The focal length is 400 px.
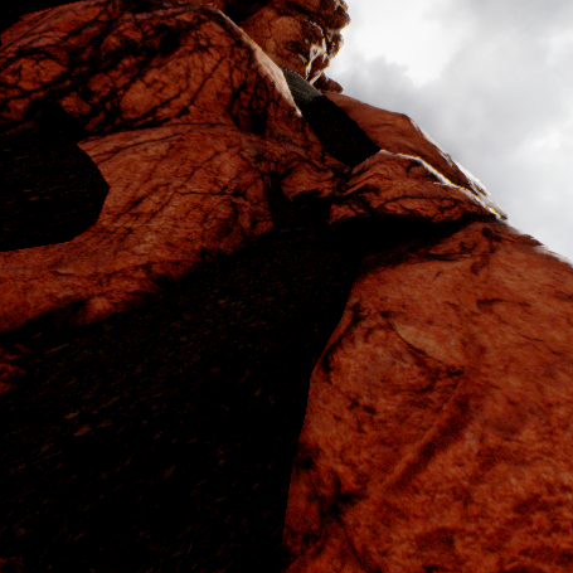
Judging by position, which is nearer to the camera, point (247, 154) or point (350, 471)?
point (350, 471)

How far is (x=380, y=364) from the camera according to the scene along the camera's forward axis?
13.4 ft

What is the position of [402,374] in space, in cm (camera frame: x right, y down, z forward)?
(113, 83, 392)

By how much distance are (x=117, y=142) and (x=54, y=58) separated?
6.11ft

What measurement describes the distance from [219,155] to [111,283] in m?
2.44

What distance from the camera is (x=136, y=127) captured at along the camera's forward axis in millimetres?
6213

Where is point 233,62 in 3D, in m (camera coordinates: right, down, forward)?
(-0.92, -3.95, 6.76)

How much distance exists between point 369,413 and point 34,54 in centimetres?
705

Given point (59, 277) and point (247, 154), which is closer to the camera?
point (59, 277)

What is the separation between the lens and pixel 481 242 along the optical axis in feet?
16.6

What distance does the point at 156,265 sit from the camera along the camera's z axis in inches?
183

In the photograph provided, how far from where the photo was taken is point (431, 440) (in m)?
3.47

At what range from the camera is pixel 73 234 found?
16.0 ft

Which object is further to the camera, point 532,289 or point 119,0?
point 119,0

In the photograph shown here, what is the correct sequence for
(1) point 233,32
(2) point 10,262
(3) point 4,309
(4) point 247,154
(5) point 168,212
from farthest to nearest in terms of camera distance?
(1) point 233,32 → (4) point 247,154 → (5) point 168,212 → (2) point 10,262 → (3) point 4,309

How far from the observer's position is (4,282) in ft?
13.8

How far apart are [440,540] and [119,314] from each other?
355 centimetres

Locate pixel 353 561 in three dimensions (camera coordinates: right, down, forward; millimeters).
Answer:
(529, 2074, 3313)

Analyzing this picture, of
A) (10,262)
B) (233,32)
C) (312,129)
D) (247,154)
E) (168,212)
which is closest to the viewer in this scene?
(10,262)

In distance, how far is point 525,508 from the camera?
311cm

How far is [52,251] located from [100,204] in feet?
2.97

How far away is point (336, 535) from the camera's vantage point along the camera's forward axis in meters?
3.44

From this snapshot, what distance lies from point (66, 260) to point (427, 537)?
426cm
